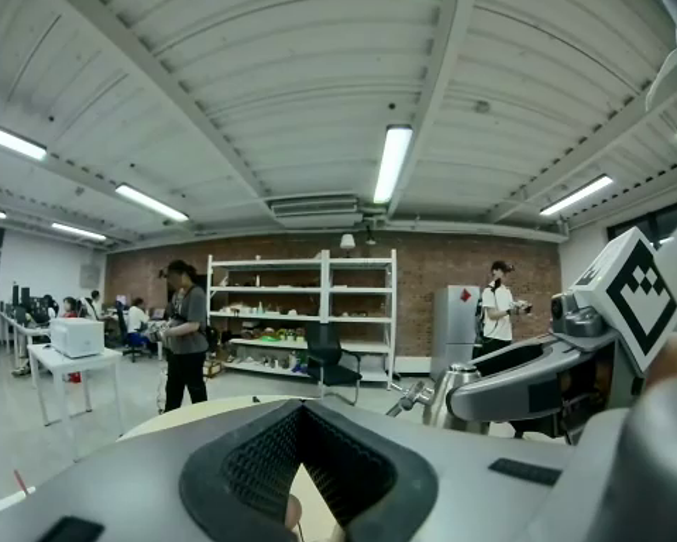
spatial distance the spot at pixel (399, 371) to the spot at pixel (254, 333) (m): 2.51
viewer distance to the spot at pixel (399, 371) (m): 3.35
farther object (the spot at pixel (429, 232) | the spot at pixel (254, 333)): spot at pixel (429, 232)
